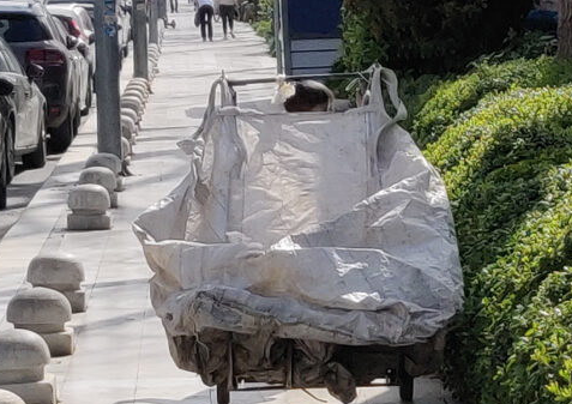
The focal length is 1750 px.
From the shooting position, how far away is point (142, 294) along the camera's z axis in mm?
11734

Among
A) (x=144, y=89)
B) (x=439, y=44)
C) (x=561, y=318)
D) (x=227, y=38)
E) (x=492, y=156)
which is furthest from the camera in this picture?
(x=227, y=38)

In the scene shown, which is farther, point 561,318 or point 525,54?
point 525,54

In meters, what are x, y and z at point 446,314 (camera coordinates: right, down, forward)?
(0.71, 0.50, 7.65)

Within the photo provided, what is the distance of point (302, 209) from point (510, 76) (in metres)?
5.62

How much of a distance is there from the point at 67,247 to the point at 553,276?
7451 millimetres

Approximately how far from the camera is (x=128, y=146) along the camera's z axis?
66.4ft

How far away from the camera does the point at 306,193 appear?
885 centimetres

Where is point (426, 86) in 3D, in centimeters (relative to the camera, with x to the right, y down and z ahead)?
(139, -114, 1727)

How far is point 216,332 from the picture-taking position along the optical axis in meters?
7.61

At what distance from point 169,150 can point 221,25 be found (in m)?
38.5

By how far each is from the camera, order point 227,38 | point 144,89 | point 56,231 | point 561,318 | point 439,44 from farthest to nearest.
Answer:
point 227,38
point 144,89
point 439,44
point 56,231
point 561,318

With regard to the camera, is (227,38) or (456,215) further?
(227,38)

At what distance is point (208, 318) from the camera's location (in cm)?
751

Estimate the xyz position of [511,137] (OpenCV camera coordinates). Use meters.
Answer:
(1.29, -0.37, 9.98)

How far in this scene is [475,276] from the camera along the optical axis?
8.24 m

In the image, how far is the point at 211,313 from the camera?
750 cm

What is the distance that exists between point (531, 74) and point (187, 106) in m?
15.4

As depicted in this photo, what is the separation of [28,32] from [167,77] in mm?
14229

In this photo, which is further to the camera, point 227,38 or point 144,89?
point 227,38

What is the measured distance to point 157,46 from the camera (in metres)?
45.2

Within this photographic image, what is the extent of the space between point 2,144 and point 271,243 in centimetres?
893

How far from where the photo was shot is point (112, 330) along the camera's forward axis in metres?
10.5
